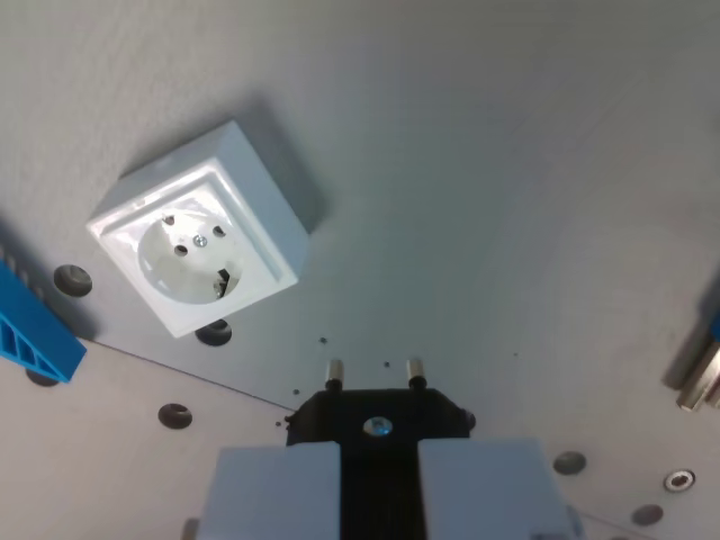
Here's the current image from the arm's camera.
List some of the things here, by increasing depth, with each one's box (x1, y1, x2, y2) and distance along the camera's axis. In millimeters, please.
white power socket: [87, 122, 308, 338]; 283 mm
blue plastic part: [0, 262, 87, 382]; 313 mm

